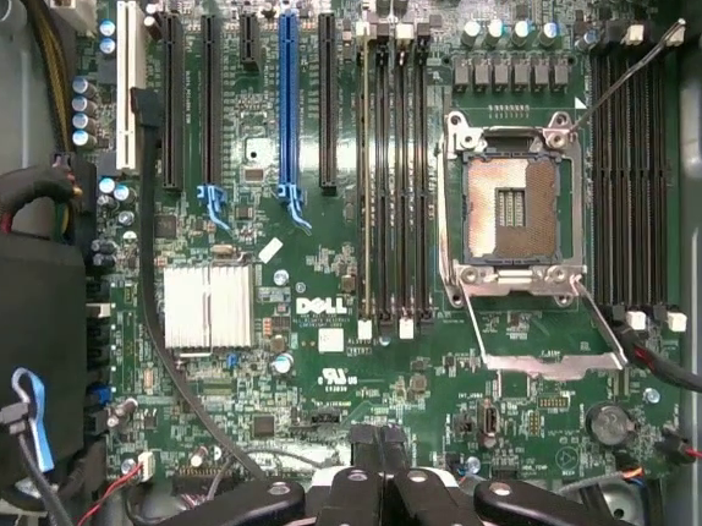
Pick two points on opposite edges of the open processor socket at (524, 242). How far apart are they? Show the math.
Physical size ~ 7.7 cm
Edge pixels: (440, 260), (582, 230)
Size in pixels = sqrt((582 - 440)**2 + (260 - 230)**2) = 145 px
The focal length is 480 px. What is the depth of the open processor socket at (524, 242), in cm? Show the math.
Distance = focal length * physical size / size in pixels = 480 * 7.7 / 145 = 25.5 cm
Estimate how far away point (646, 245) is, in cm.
25.2
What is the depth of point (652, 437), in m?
0.255
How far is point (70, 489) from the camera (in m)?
0.220
